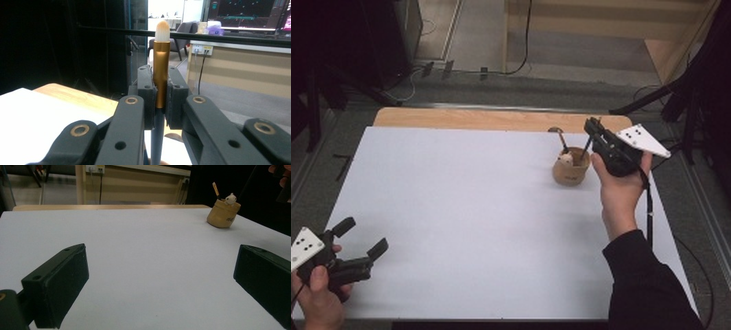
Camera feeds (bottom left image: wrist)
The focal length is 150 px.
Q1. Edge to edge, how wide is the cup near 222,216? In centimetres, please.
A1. roughly 7.3 cm

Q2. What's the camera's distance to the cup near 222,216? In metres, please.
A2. roughly 0.452 m

